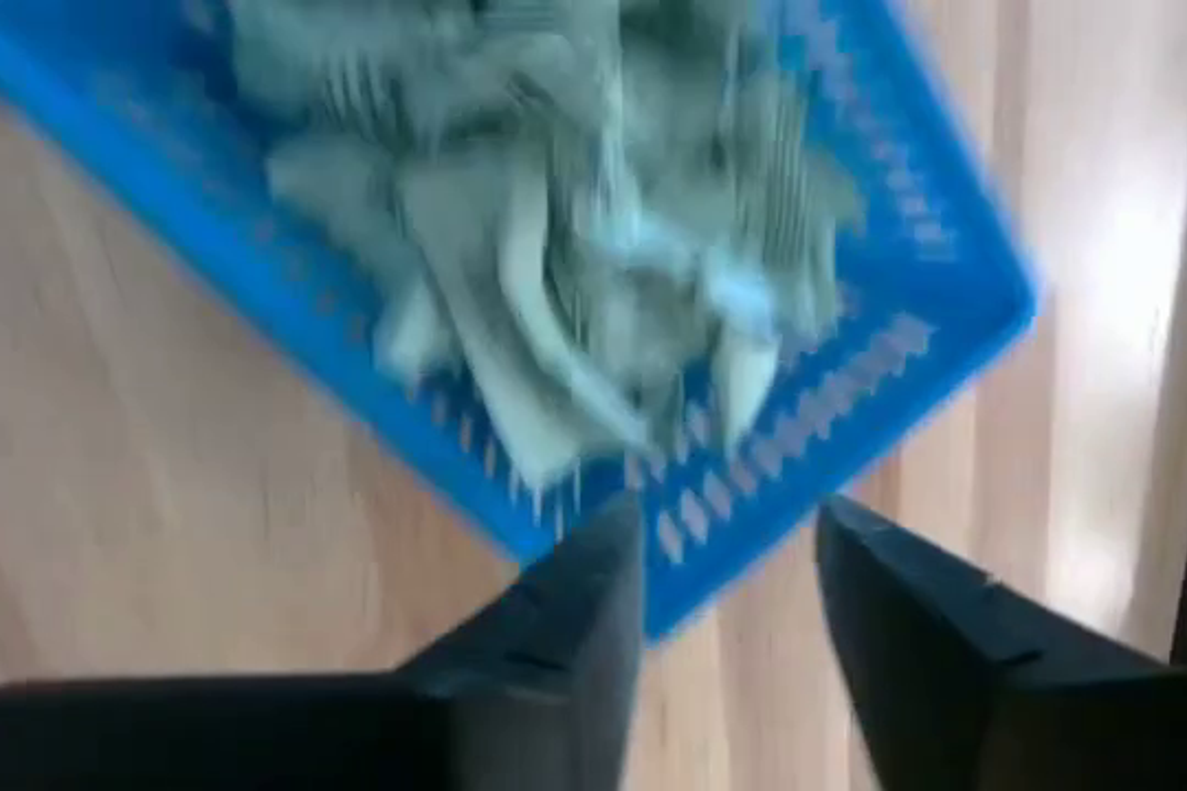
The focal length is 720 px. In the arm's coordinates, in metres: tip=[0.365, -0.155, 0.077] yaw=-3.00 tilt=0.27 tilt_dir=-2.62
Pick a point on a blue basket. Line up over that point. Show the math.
Blue basket: at (111, 67)
Going straight down, the gripper lands at: (678, 445)
Error right in the image ≈ -0.090 m
Error up in the image ≈ 0.068 m
Image right, in the arm's axes = (cos(yaw), sin(yaw)) = (cos(-3.00), sin(-3.00)) = (-0.990, -0.141)
Image up, in the arm's axes = (-sin(yaw), cos(yaw)) = (0.141, -0.990)
Move = error right × image right + error up × image up = -0.090 × (-0.990, -0.141) + 0.068 × (0.141, -0.990) = (0.099, -0.055) m
Goal = tip + move = (0.365, -0.155) + (0.099, -0.055) = (0.464, -0.210) m
Length of the move = √(0.099² + (-0.055)²) = 0.113 m
Lined up already (within 0.02 m)? 0.113 ≥ 0.02, so no
